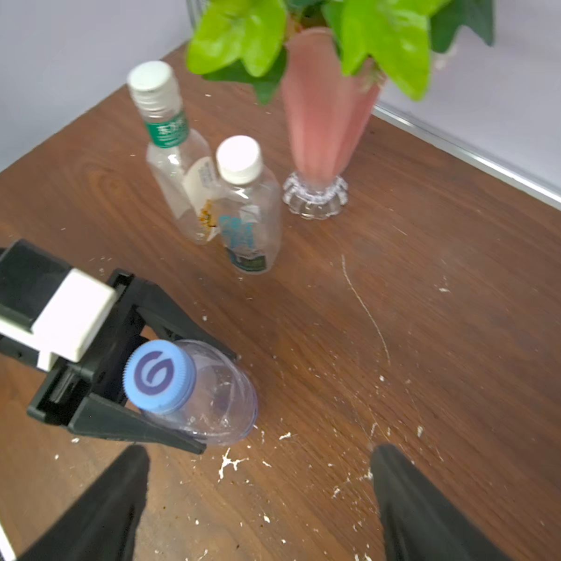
the pink vase forward separation from the gripper tips along the gripper's axis: 254 millimeters.
Gripper-view vertical move to the white cap at <238, 154>: Up.
range to the blue cap at <161, 370> from gripper tips: 79 millimeters.
